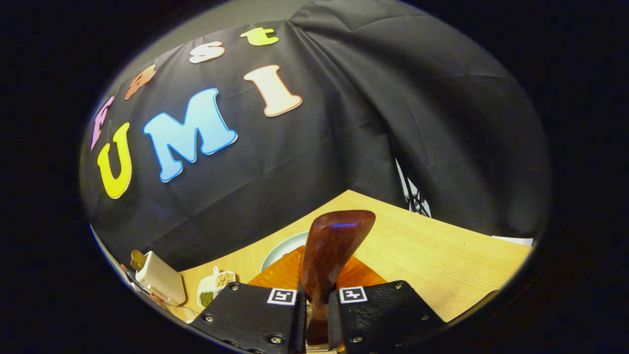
**How much larger is the depth of the point at <237, 140> than that of the point at <341, 254>?
A) 43.1 centimeters
B) 74.4 centimeters**
A) 43.1 centimeters

**The point at <278, 105> nearer to the lens than the point at <207, 221>?
A) No
B) Yes**
A) No

**Taking the point at <196, 221> as the reference, how far behind it is the point at <391, 134> in depth?
A) 3.4 centimeters
B) 7.0 centimeters
C) 14.1 centimeters
D) 28.8 centimeters**
C) 14.1 centimeters

